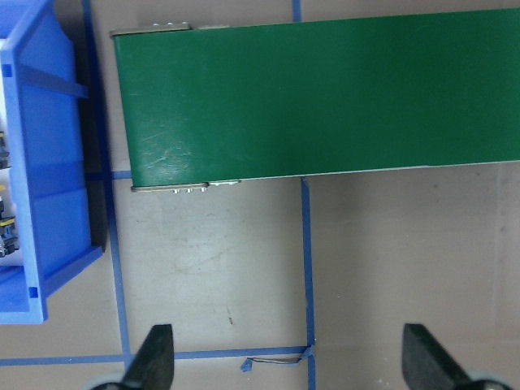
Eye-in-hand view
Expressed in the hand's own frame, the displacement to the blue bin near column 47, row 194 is 22.3 cm left, 3.6 cm up and 21.0 cm forward.
